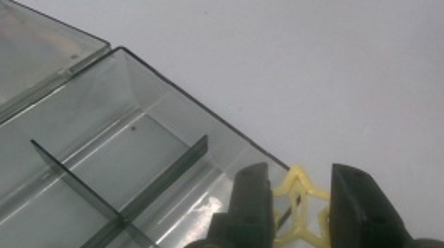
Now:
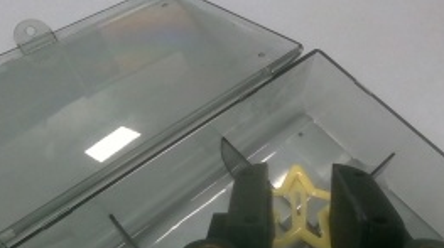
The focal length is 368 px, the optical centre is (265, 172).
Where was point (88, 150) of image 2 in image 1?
out of view
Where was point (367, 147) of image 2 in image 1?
[193, 136]
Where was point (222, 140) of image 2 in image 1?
[31, 142]
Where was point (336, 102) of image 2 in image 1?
[152, 94]
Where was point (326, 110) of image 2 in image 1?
[150, 103]
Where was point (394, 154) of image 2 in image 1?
[206, 138]
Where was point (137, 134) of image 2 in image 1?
out of view
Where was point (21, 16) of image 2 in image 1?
out of view
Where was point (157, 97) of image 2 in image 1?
out of view
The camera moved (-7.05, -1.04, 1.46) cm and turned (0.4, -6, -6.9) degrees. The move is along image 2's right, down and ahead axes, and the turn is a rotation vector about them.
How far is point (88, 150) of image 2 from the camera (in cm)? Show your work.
Same point in image 1: out of view, so can't triangulate
Depth ~ 18.1 cm
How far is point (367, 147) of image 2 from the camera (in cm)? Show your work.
Same point in image 1: (193, 136)
Lens distortion: small
Corrected for the turn = (193, 136) rotated by (-0.4, 6, 6.9) degrees = (237, 133)
Shift in x = 237 - 367 = -130 px
Pixels from centre = 237 - 265 = -28 px
Depth = (focal length * move right - pixels from centre * move ahead) / shift = (368 * (-7.05) - (-28) * 1.46) / (-130) = (-2594.4 - (-40.88)) / (-130) = -2553.52 / (-130) = 19.6 cm
